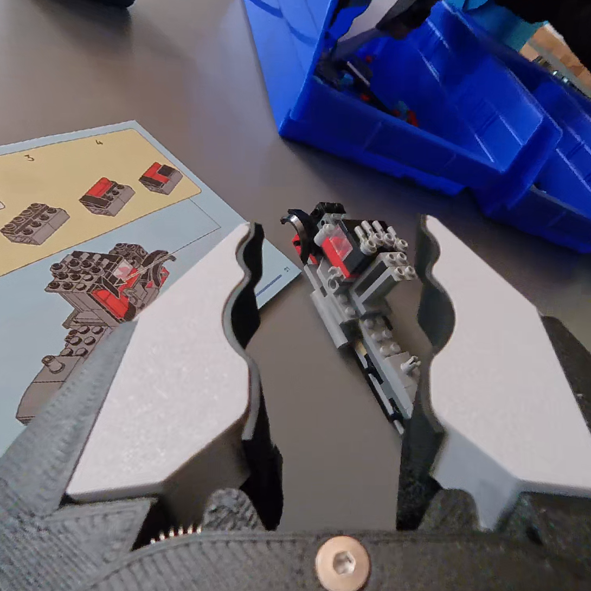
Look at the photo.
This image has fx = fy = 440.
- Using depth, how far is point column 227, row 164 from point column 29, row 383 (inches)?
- Around 6.5 inches.
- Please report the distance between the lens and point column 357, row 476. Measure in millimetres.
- Around 183 millimetres.
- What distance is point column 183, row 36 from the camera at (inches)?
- Depth: 13.3 inches.
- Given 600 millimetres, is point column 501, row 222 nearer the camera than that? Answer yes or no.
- yes
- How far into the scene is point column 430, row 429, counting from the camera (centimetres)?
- It's roughly 7.1 centimetres from the lens.
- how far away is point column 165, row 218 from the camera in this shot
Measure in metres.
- 0.217 metres, roughly.
